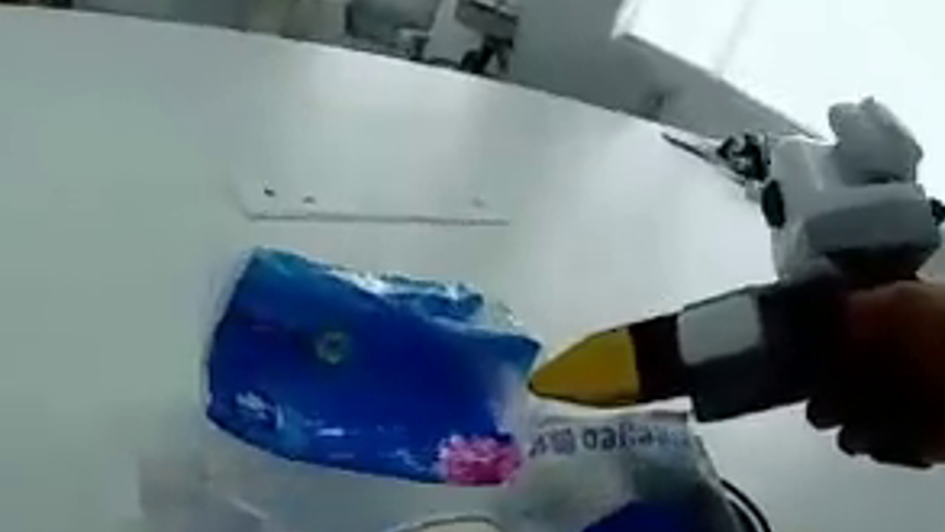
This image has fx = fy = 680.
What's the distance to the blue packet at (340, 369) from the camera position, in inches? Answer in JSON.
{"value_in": 10.0}
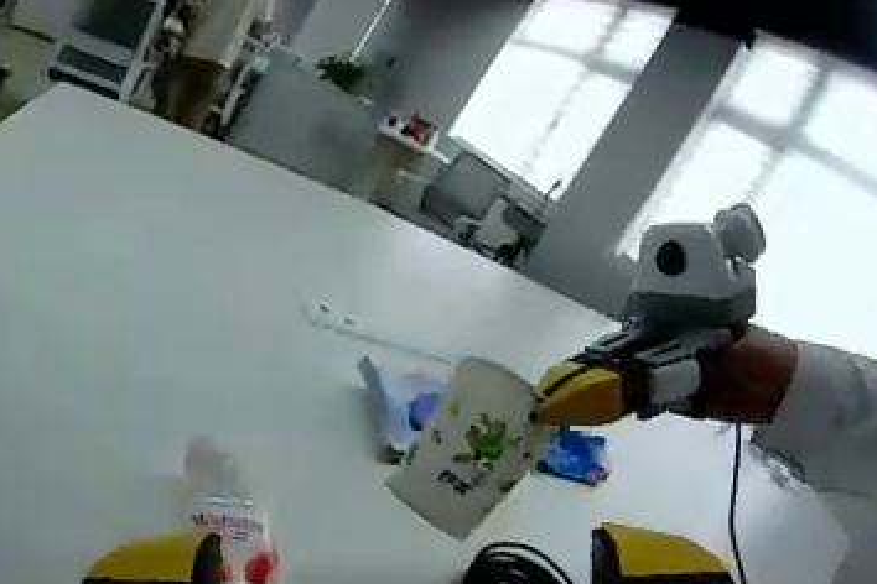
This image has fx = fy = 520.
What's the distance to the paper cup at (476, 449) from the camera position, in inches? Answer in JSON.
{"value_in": 10.0}
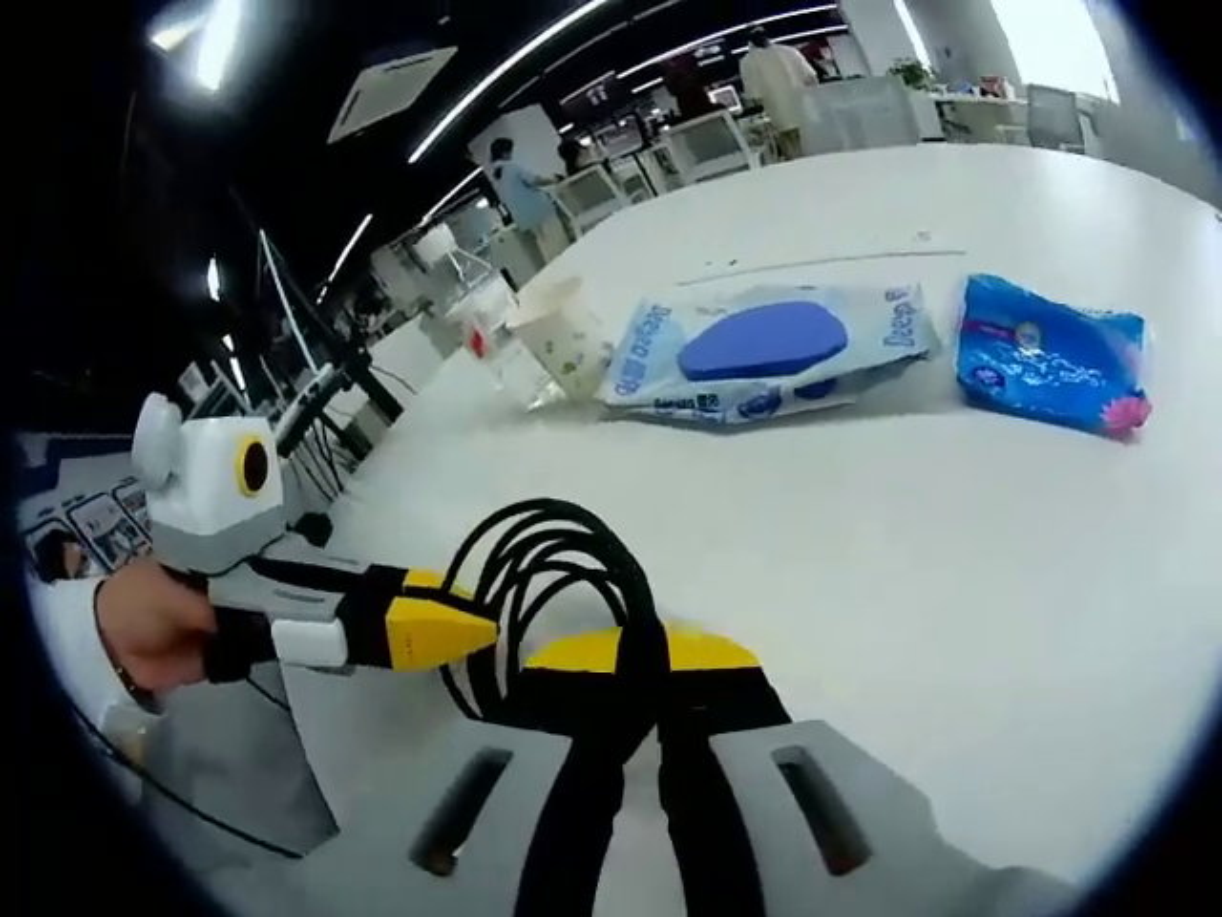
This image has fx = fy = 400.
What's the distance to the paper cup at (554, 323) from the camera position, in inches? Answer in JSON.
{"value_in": 10.2}
